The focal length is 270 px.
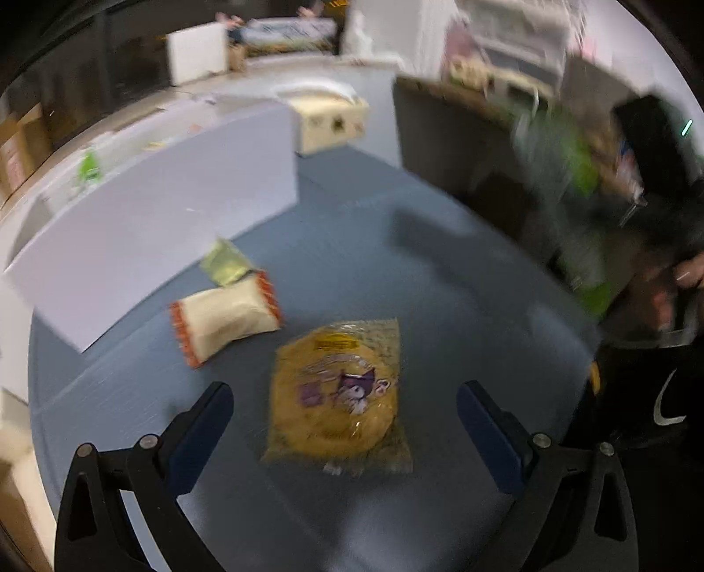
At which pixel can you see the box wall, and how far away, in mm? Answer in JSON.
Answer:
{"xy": [154, 246], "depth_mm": 175}

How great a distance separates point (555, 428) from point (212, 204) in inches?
13.16

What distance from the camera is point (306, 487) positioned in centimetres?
13.0

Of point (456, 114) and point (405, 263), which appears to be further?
point (456, 114)

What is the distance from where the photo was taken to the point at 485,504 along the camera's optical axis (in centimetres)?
12.2

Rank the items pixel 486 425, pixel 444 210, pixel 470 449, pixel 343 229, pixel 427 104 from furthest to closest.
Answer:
pixel 427 104, pixel 444 210, pixel 343 229, pixel 470 449, pixel 486 425

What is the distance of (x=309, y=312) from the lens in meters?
0.200

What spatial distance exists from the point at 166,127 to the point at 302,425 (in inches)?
15.23

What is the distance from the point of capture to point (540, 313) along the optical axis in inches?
8.33

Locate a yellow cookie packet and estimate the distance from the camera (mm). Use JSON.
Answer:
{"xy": [339, 392], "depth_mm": 145}

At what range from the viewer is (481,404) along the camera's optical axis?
0.270 feet

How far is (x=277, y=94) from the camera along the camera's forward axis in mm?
298

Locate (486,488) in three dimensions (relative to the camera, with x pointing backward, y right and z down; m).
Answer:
(-0.128, 0.091, 0.119)

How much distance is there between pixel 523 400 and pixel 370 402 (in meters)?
0.123

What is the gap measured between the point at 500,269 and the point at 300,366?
0.215m

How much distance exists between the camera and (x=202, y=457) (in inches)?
2.79

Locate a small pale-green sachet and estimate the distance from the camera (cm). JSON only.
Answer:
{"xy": [225, 263], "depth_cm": 19.5}

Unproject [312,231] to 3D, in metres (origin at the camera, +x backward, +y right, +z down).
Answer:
(-0.252, -0.033, -0.070)

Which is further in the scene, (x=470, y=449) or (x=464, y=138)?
(x=464, y=138)

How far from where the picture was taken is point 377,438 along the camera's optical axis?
135 millimetres
